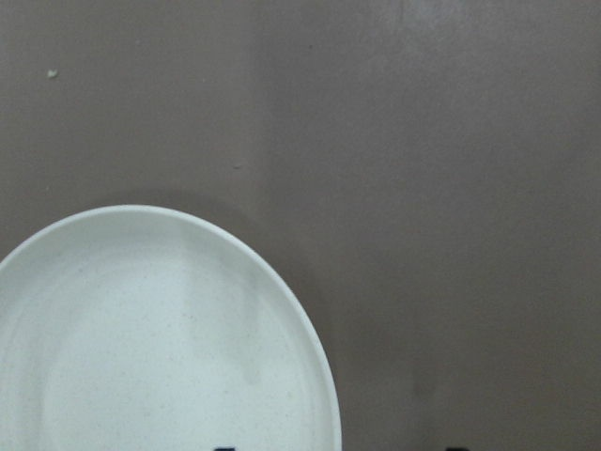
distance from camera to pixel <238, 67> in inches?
7.9

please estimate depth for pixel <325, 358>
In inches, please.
7.0

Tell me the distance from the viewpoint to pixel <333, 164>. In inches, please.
7.5

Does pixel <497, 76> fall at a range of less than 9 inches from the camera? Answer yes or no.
Yes.

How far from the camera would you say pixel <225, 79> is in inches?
7.9

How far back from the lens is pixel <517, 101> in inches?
6.9

